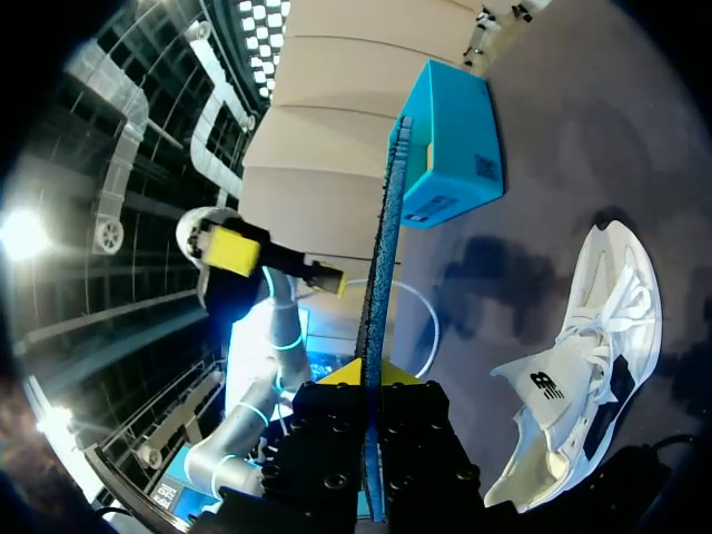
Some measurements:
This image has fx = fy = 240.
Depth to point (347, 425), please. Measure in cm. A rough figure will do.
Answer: approx. 7 cm
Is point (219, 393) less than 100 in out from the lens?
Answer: no
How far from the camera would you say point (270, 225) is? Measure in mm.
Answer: approx. 1736 mm
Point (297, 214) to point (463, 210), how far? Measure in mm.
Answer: approx. 1538 mm
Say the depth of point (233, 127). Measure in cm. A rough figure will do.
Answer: approx. 495 cm
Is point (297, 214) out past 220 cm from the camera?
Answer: no
